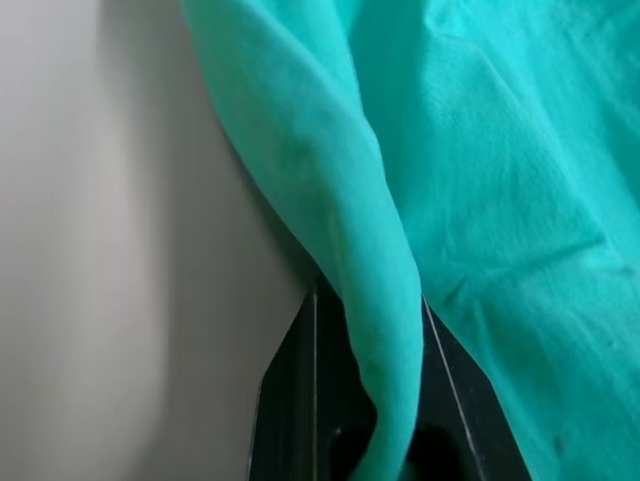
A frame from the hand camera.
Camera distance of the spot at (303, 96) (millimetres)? The scene depth at the spot at (303, 96) is 67 mm.
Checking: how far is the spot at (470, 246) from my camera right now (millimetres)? The camera is separated from the spot at (470, 246) by 86 mm.
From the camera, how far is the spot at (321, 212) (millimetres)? The spot at (321, 212) appears at a camera distance of 69 mm.
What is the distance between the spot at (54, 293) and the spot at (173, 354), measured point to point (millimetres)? From the spot at (54, 293) to the spot at (173, 354) it is 23 mm.
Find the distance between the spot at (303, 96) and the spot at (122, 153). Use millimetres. Taking depth into account, the spot at (303, 96) and the spot at (122, 153) are 45 mm apart.
